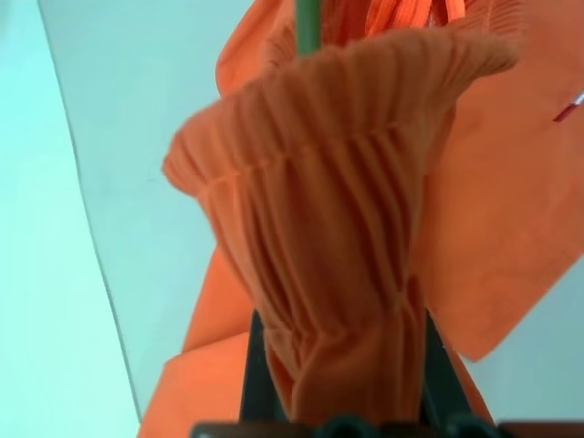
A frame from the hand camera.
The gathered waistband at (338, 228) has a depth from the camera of 0.073 meters.
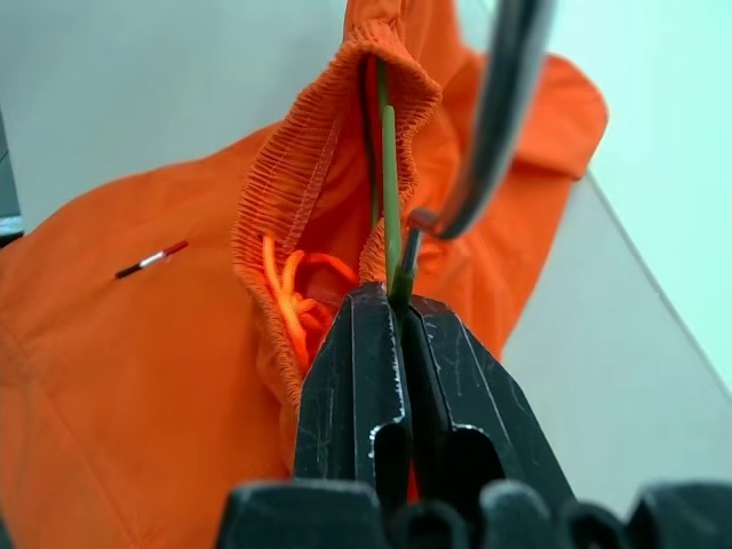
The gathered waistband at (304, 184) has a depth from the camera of 0.138 meters.
